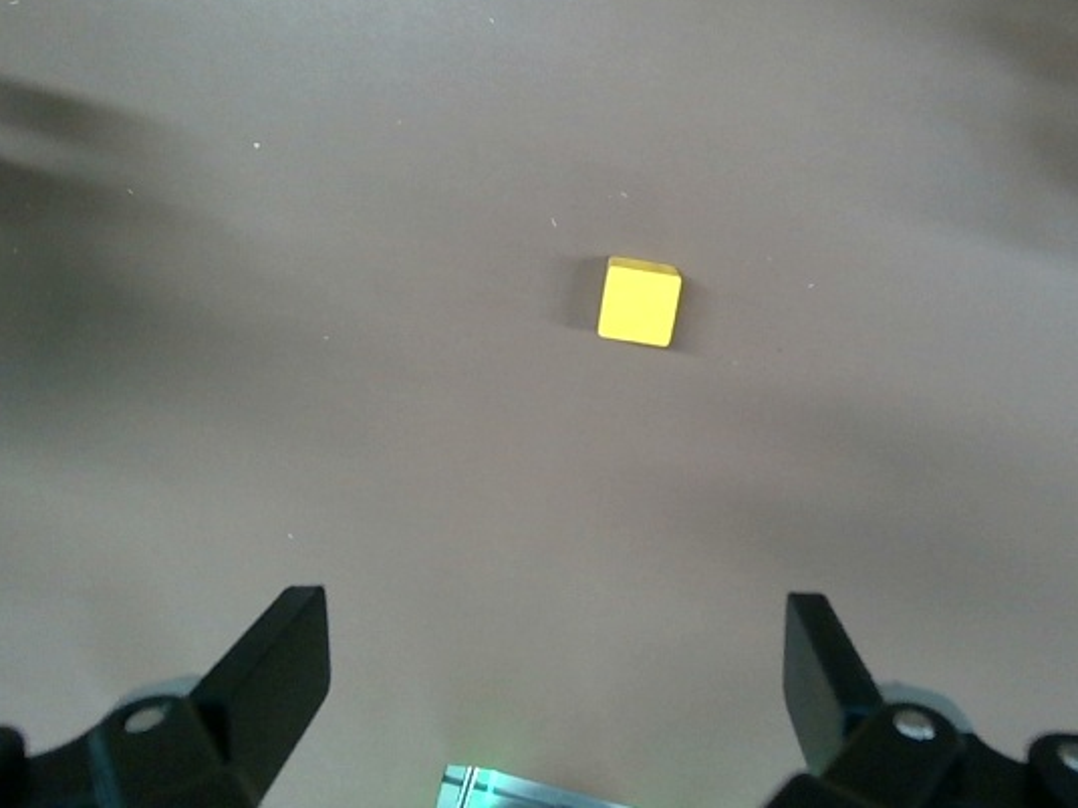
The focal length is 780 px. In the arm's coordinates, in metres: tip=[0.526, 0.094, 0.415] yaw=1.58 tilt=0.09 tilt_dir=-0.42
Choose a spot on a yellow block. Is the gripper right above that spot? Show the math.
Yellow block: at (639, 299)
Spot straight below the gripper: (614, 308)
Gap right in the image ≈ 0.017 m
Gap up in the image ≈ 0.006 m
Image right, in the arm's axes = (cos(yaw), sin(yaw)) = (cos(1.58), sin(1.58)) = (-0.009, 1.000)
Image up, in the arm's axes = (-sin(yaw), cos(yaw)) = (-1.000, -0.009)
Move = gap right * image right + gap up * image up = 0.017 * (-0.009, 1.000) + 0.006 * (-1.000, -0.009) = (-0.006, 0.017) m
New position = tip + move = (0.526, 0.094) + (-0.006, 0.017) = (0.520, 0.111) m
Distance to move = sqrt((-0.006)^2 + 0.017^2) = 0.018 m
Lined up (within 0.02 m)? 0.018 < 0.02, so yes
